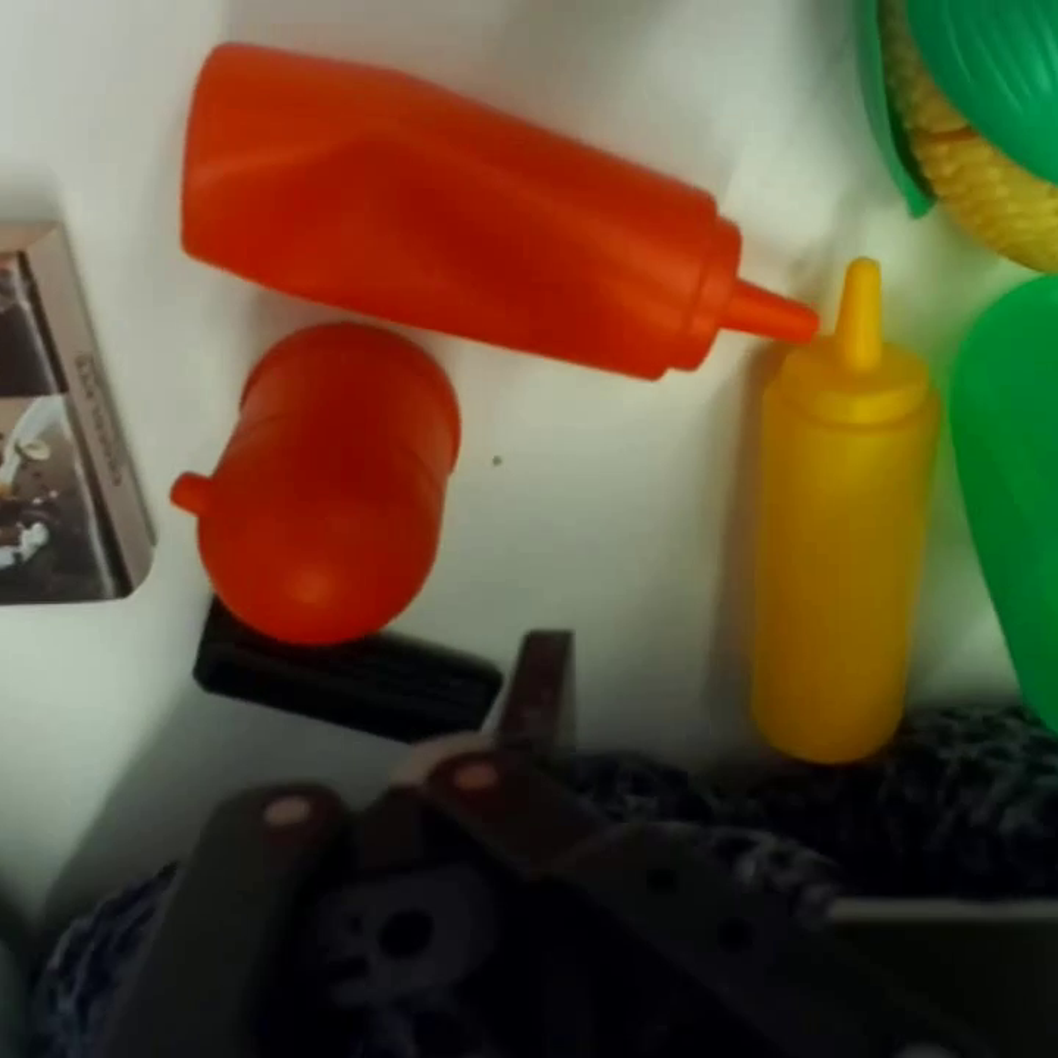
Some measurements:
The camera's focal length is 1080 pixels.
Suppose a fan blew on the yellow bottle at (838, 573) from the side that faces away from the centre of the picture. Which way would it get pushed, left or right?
left
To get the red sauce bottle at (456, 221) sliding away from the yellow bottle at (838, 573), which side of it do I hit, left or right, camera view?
right
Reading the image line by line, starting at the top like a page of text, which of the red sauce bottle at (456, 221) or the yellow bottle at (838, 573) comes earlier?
the red sauce bottle
